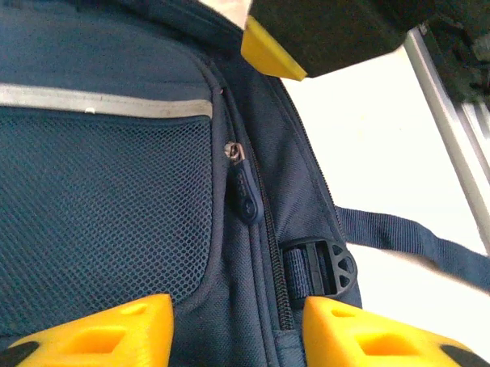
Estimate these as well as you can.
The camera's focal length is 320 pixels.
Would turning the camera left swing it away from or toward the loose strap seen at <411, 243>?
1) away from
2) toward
1
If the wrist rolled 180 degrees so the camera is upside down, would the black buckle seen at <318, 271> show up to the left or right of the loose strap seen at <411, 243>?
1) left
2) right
2
